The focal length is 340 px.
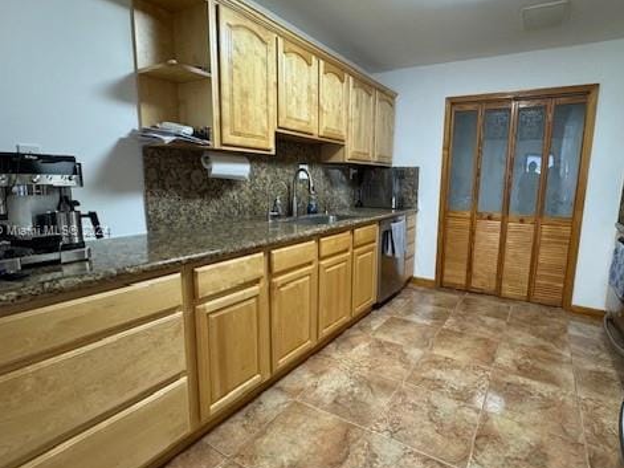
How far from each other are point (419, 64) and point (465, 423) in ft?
10.3

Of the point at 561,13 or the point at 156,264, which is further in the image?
the point at 561,13

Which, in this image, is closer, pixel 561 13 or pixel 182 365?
pixel 182 365

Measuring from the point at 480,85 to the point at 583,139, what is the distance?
3.36 ft

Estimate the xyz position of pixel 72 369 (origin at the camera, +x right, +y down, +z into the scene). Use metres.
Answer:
(-0.72, 0.41, 1.12)

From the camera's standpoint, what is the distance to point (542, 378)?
191cm

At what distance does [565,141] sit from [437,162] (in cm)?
112

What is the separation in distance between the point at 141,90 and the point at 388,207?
2.50 m

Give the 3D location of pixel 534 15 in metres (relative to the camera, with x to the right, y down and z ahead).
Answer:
(1.52, -1.49, 2.13)

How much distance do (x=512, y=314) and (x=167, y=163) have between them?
2903 millimetres

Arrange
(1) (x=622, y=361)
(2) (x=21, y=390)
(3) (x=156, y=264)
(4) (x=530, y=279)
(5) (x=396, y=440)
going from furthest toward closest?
(4) (x=530, y=279) → (1) (x=622, y=361) → (5) (x=396, y=440) → (3) (x=156, y=264) → (2) (x=21, y=390)

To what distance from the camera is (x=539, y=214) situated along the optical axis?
2.92 metres

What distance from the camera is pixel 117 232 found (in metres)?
1.78

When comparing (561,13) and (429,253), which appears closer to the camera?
(561,13)

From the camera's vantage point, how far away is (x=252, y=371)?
1.77 metres

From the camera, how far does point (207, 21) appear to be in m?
1.74

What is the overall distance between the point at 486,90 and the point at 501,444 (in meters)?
2.90

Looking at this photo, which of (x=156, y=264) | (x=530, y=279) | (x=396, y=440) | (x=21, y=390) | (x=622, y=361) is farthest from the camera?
(x=530, y=279)

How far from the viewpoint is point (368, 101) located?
307 cm

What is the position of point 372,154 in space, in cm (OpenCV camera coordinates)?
(61, -77, 323)

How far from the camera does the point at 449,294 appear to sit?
3336 millimetres

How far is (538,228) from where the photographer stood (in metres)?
2.94

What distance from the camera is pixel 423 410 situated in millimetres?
1707
